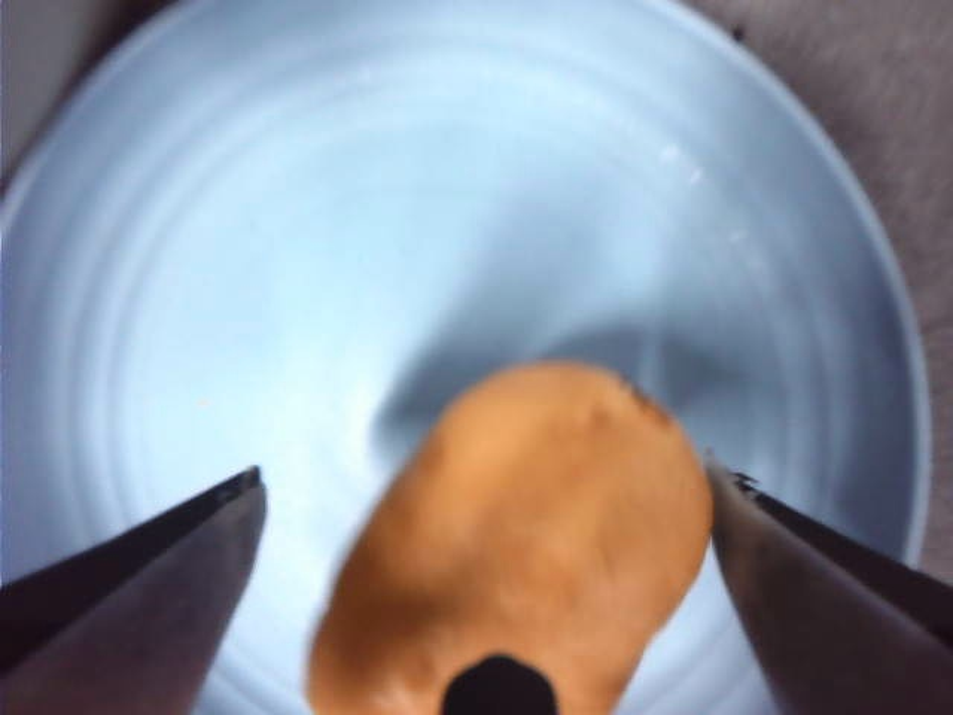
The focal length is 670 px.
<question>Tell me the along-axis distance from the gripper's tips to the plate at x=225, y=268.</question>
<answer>0.046 meters</answer>
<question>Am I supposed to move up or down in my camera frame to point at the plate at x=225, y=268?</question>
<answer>Up</answer>
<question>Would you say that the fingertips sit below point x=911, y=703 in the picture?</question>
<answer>No</answer>
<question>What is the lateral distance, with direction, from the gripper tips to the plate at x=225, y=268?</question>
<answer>0.064 meters left</answer>
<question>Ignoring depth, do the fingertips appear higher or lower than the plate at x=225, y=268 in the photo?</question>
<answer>Lower</answer>
